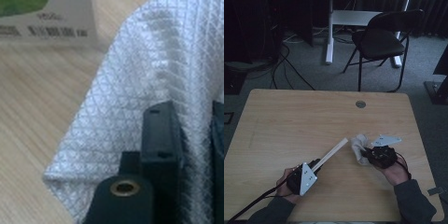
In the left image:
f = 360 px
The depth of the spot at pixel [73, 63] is 232mm.
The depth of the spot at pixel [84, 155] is 105mm.
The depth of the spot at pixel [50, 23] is 199mm.
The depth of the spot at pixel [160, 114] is 95mm.
